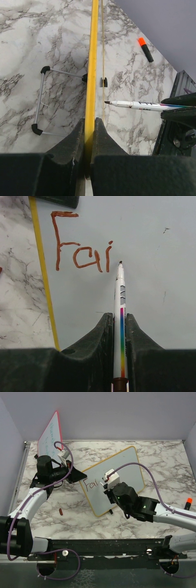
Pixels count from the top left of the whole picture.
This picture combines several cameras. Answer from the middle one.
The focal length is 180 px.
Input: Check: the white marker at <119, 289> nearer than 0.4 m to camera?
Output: yes
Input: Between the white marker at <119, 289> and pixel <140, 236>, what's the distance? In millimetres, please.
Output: 70 mm
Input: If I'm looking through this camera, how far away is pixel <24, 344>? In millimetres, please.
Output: 348 mm
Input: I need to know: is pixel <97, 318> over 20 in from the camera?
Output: no
